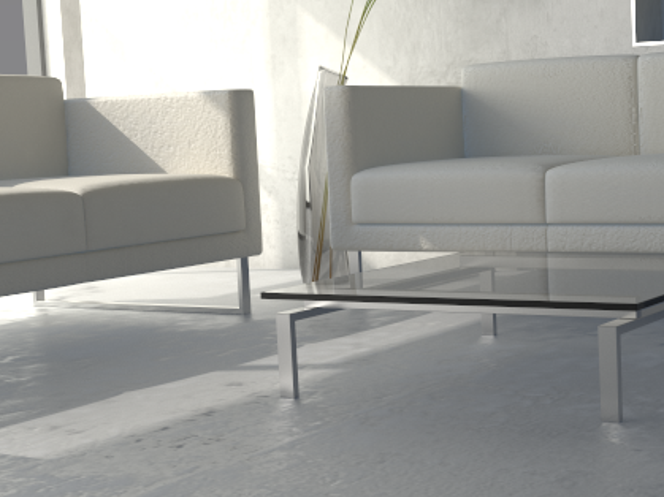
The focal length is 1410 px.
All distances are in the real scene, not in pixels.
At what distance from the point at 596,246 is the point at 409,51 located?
1.42 metres

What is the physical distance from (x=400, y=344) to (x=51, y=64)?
3851 millimetres

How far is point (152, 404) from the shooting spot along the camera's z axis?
2555 millimetres

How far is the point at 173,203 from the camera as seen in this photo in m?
3.47

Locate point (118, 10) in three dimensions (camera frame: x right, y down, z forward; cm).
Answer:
(-77, -87, 526)

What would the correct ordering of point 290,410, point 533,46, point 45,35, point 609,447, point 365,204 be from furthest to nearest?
1. point 45,35
2. point 533,46
3. point 365,204
4. point 290,410
5. point 609,447

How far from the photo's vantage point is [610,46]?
13.7 ft

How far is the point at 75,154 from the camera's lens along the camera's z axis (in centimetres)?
402

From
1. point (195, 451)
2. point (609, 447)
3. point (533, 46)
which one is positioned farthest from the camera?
point (533, 46)

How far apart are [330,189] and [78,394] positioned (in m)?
1.26

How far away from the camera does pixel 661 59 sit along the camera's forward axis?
3.83 m

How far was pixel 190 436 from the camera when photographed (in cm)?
227

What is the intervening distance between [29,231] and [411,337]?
0.86 meters

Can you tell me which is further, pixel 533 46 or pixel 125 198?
pixel 533 46

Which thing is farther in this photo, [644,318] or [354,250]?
[354,250]

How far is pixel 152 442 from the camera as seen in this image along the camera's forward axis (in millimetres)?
2235

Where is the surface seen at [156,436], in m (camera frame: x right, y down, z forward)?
(-0.28, 0.30, 2.28)

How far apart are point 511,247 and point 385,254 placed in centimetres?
124

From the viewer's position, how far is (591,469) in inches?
74.5

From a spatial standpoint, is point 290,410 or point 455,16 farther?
point 455,16

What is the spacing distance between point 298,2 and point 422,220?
57.0 inches

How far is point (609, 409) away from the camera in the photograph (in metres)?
2.18

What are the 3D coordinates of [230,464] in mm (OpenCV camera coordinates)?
(-146, 314, 2055)
